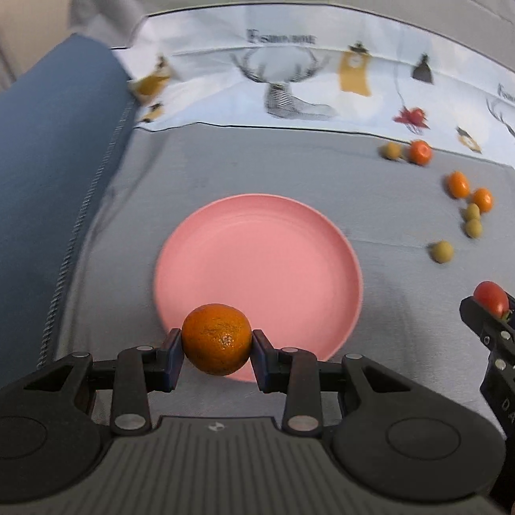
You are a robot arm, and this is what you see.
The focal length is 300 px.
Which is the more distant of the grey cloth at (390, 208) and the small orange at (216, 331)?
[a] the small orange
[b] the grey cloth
b
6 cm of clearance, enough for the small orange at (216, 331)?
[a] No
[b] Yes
b
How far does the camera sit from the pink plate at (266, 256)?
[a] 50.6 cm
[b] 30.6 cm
b
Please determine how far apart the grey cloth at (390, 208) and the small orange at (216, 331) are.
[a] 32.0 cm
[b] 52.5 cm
a
